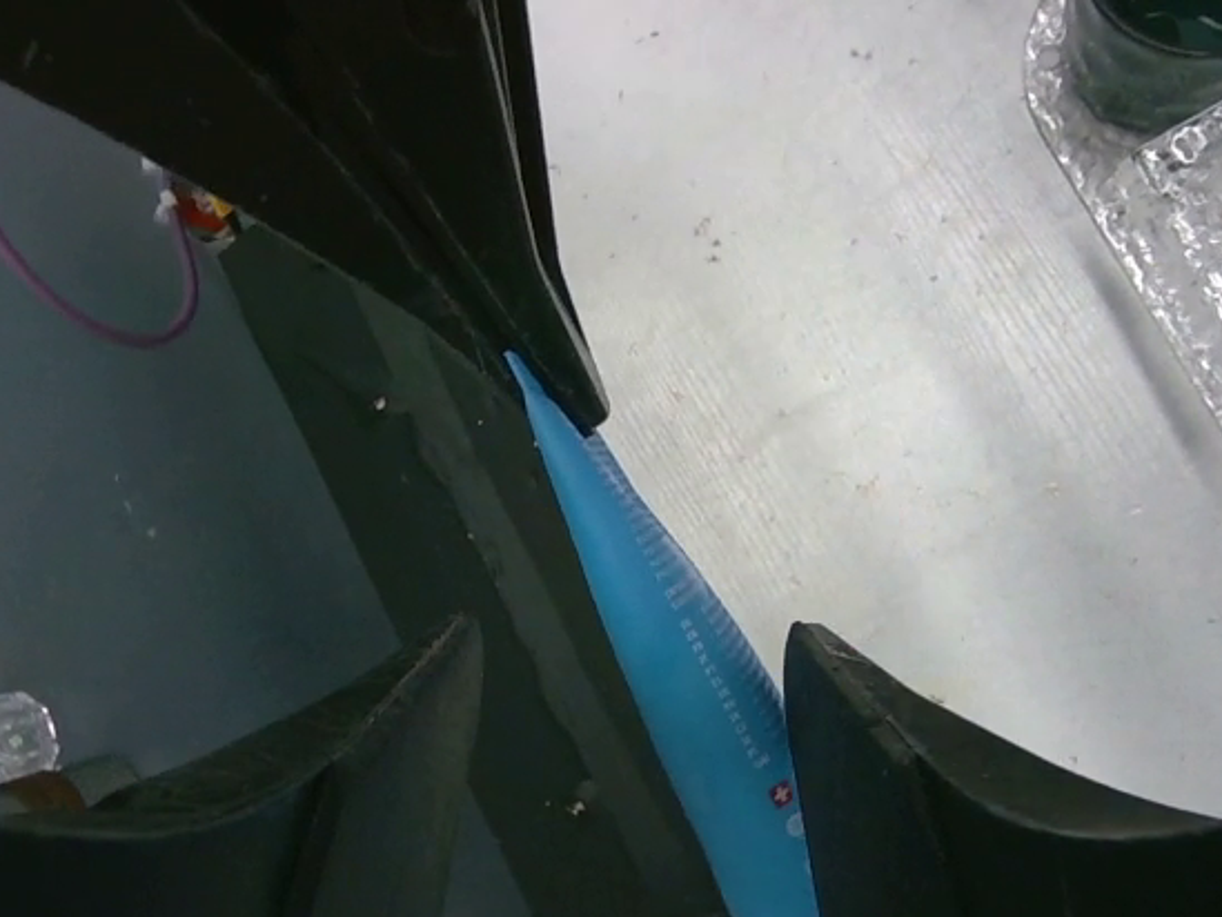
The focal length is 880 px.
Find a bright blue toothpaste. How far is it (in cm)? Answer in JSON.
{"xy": [711, 706], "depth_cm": 13.5}
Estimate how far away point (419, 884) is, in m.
0.11
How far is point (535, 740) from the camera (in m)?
0.46
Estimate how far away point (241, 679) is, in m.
0.53
